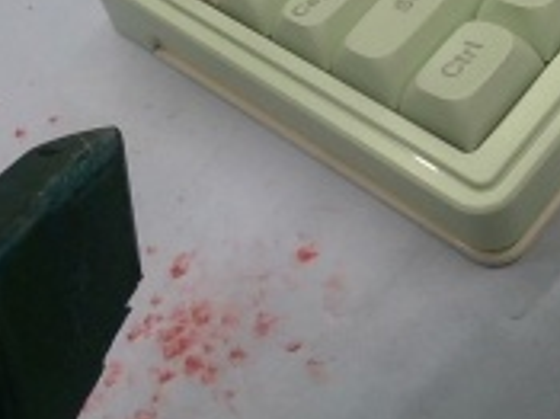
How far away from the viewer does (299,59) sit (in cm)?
14.7

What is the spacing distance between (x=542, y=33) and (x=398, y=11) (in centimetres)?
2.8

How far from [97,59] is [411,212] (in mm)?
123

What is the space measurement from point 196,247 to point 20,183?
8.0 cm

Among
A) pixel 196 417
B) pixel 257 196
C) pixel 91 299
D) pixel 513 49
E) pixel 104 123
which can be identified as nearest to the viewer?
pixel 91 299

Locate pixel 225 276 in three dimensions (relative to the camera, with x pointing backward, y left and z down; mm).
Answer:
(-159, 12, 15)

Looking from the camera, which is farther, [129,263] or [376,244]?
[376,244]

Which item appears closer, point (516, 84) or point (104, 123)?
point (516, 84)

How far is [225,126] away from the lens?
0.598 feet

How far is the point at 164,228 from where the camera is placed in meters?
0.17

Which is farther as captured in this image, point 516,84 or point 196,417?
point 196,417

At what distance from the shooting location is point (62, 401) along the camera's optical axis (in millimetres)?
84

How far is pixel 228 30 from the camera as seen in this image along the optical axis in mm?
159

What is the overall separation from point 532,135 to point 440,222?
0.02 metres

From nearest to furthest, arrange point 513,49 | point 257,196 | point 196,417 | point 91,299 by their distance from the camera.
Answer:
point 91,299, point 513,49, point 196,417, point 257,196

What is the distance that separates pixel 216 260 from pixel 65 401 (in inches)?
3.14

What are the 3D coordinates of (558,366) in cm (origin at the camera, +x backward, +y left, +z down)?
(-11.9, -5.0, 2.8)

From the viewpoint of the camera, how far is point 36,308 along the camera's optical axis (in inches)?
3.14

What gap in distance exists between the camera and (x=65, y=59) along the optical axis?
22.7 cm

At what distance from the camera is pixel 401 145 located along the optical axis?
5.10 inches

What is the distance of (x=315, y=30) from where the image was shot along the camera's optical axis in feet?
0.46

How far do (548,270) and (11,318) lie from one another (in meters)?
0.10

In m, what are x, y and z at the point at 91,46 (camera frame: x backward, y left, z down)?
(-0.224, 0.058, -0.051)
